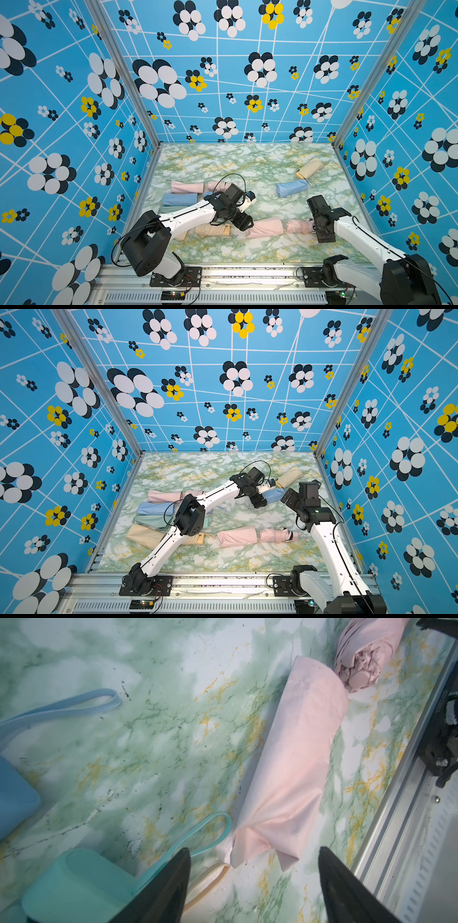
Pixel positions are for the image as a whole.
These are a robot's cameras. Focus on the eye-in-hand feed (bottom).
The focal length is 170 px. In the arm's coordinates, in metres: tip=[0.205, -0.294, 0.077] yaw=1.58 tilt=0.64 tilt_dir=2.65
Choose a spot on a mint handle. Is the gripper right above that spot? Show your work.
Mint handle: at (74, 883)
Where the gripper would land: (234, 834)
Error right in the picture ≈ -0.089 m
Error up in the picture ≈ -0.013 m
Picture right, in the arm's axes = (cos(yaw), sin(yaw)) = (cos(1.58), sin(1.58)) = (-0.009, 1.000)
Picture up, in the arm's axes = (-sin(yaw), cos(yaw)) = (-1.000, -0.009)
Move = error right × picture right + error up × picture up = -0.089 × (-0.009, 1.000) + (-0.013) × (-1.000, -0.009) = (0.014, -0.089) m
New position = tip + move = (0.205, -0.294) + (0.014, -0.089) = (0.219, -0.383) m
Length of the move = √(0.014² + (-0.089)²) = 0.090 m
Lined up (within 0.02 m)? 0.090 ≥ 0.02, so no
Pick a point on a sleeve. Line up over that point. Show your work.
Sleeve: at (295, 762)
Where the gripper would land: (234, 834)
Error right in the picture ≈ 0.049 m
Error up in the picture ≈ 0.051 m
Picture right, in the arm's axes = (cos(yaw), sin(yaw)) = (cos(1.58), sin(1.58)) = (-0.009, 1.000)
Picture up, in the arm's axes = (-sin(yaw), cos(yaw)) = (-1.000, -0.009)
Move = error right × picture right + error up × picture up = 0.049 × (-0.009, 1.000) + 0.051 × (-1.000, -0.009) = (-0.051, 0.049) m
New position = tip + move = (0.205, -0.294) + (-0.051, 0.049) = (0.154, -0.245) m
Length of the move = √((-0.051)² + 0.049²) = 0.071 m
Lined up already (within 0.02 m)? 0.071 ≥ 0.02, so no
